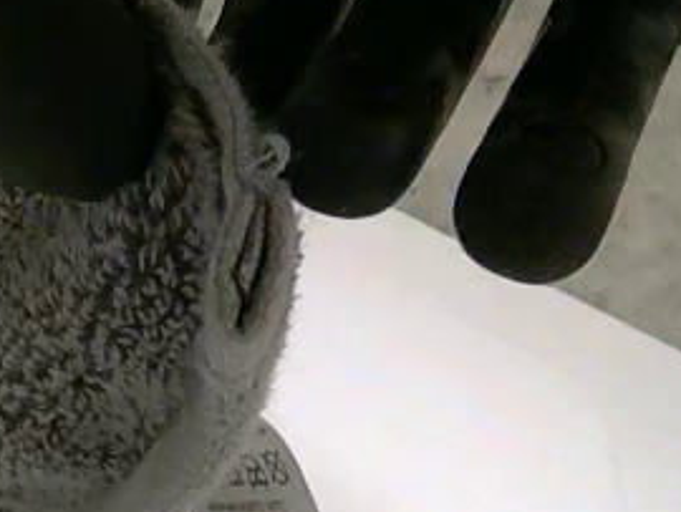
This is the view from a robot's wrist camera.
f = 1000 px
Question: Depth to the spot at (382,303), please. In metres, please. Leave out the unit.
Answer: 0.505

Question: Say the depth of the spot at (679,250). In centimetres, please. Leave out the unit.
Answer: 68.7

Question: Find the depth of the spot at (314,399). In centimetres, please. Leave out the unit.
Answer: 36.9

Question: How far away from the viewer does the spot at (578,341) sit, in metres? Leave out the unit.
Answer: 0.604

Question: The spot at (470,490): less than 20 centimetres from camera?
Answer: no

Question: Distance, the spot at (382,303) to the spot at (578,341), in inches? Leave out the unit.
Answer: 6.2

